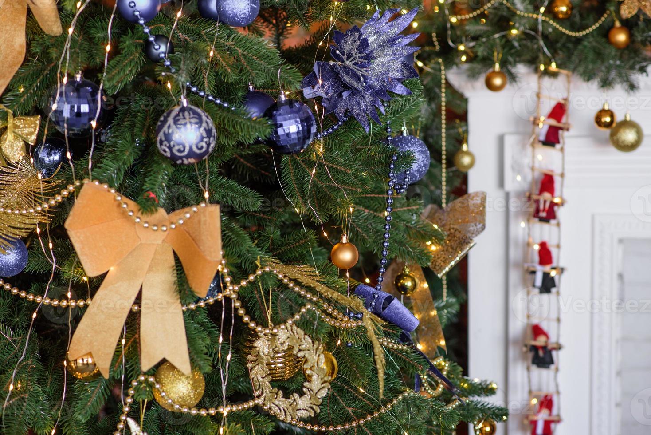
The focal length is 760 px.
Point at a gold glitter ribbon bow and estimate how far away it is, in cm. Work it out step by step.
Position in the image: (137, 272)
Opposite edges: (137, 206), (141, 368)
Size in pixels = sqrt((141 - 137)**2 + (368 - 206)**2) = 162 px
Real size ~ 21.6 cm
Distance from the camera = focal length * real size / size in pixels = 760 * 21.6 / 162 = 101.3 cm
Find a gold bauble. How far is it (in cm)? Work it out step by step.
Position in the image: (178, 387)
Opposite edges: (156, 381), (202, 393)
Size in pixels = sqrt((202 - 156)**2 + (393 - 381)**2) = 48 px
Real size ~ 6.8 cm
Distance from the camera = focal length * real size / size in pixels = 760 * 6.8 / 48 = 107.7 cm
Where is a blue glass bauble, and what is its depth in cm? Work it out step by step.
Position in the image: (76, 107)
Opposite edges: (66, 134), (85, 80)
Size in pixels = sqrt((85 - 66)**2 + (134 - 80)**2) = 57 px
Real size ~ 7.6 cm
Distance from the camera = focal length * real size / size in pixels = 760 * 7.6 / 57 = 101.3 cm
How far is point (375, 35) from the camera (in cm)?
110.2
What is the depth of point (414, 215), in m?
1.393
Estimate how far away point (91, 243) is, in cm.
97.4
